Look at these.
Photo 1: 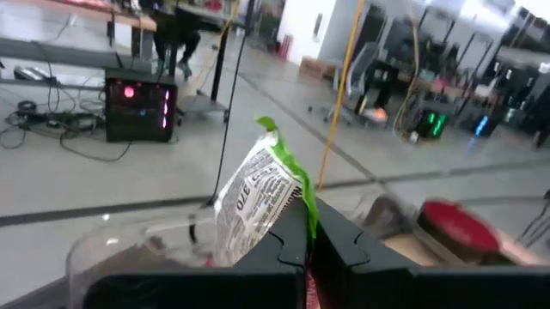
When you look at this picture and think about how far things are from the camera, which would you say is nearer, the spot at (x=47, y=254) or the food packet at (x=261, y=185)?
The closer one is the food packet at (x=261, y=185).

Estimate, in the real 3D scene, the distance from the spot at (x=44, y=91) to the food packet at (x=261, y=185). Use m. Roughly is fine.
Approximately 3.0 m.

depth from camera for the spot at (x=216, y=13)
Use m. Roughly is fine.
I'd say 2.4 m.

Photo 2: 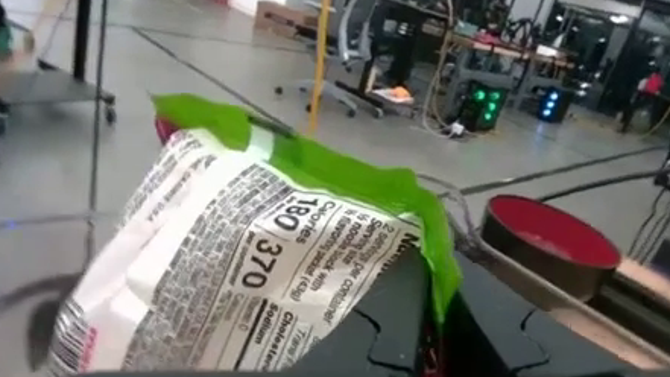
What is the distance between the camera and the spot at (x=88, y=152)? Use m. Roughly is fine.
Around 2.2 m.

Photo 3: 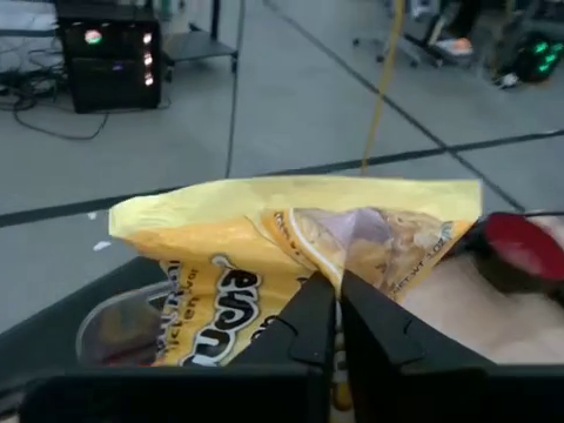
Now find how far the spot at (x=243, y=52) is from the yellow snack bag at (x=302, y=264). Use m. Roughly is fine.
My estimate is 3.2 m.

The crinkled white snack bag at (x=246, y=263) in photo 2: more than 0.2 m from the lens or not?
No

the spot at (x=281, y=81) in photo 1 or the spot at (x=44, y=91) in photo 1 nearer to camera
It's the spot at (x=44, y=91) in photo 1.

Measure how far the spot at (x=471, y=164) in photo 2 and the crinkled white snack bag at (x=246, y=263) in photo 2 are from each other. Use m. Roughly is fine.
Just about 3.6 m.

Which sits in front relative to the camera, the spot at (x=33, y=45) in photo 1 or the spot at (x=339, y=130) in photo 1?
The spot at (x=33, y=45) in photo 1 is closer to the camera.

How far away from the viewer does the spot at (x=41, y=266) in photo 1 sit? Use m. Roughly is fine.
Maybe 1.1 m.

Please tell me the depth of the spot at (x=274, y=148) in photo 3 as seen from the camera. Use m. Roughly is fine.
I'd estimate 2.1 m.

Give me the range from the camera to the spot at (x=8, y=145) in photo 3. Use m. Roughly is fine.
Maybe 1.8 m.

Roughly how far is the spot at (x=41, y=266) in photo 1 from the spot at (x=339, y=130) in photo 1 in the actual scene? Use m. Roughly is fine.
Around 3.2 m.

